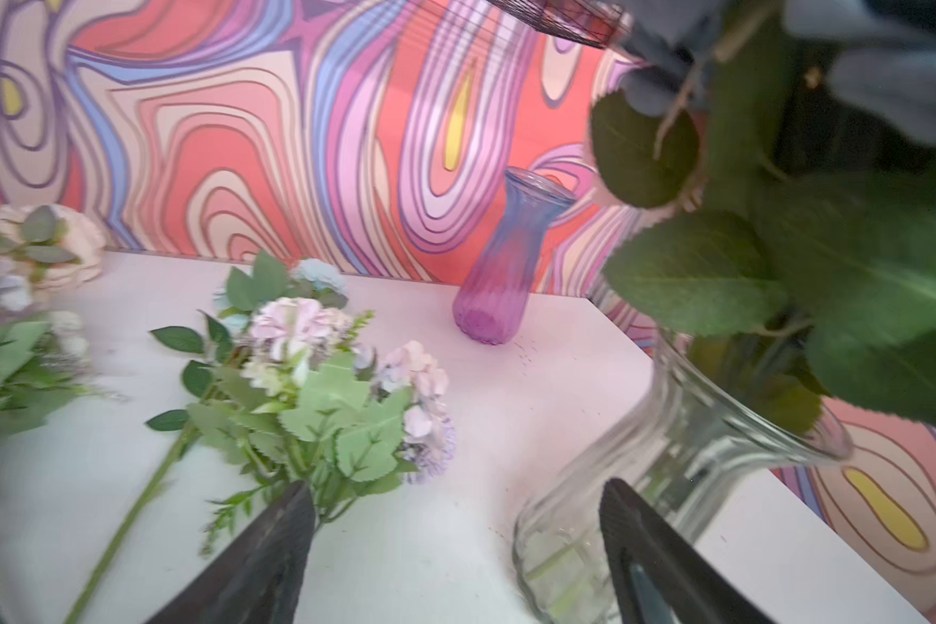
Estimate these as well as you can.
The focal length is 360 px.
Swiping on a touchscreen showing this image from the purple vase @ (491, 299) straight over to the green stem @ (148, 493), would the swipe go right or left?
Left
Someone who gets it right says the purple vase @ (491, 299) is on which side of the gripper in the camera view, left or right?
Right
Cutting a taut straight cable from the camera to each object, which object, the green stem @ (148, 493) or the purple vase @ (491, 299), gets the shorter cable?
The green stem
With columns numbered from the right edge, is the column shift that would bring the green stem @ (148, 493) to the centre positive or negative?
Negative
